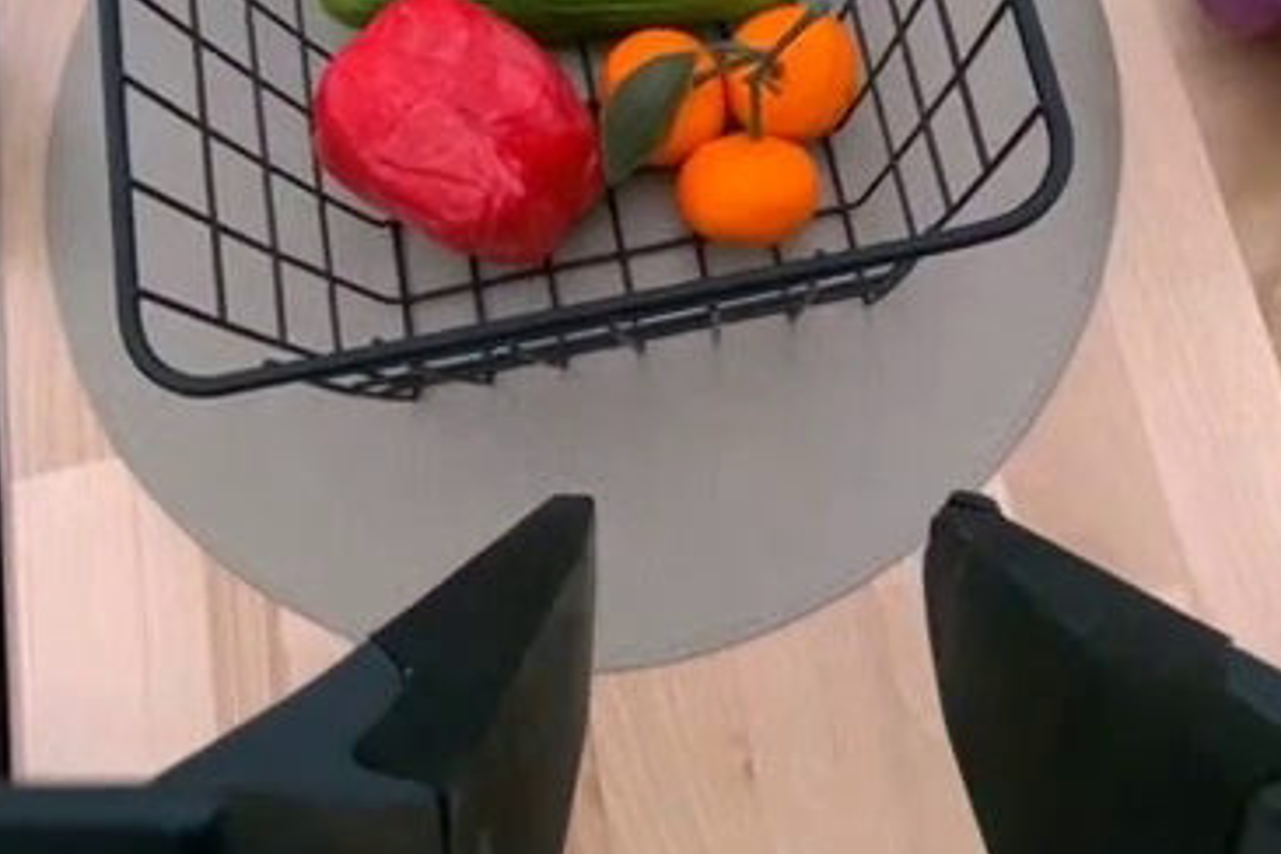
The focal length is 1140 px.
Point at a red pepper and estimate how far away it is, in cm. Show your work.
Position in the image: (460, 148)
Endpoints: (344, 50), (583, 209)
Size in pixels = sqrt((583 - 344)^2 + (209 - 50)^2) = 287 px
True size: about 8.4 cm
Depth = focal length * true size / size in pixels = 1140 * 8.4 / 287 = 33.4 cm
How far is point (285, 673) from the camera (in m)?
0.364
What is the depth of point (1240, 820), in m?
0.060
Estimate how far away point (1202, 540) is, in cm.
34.9
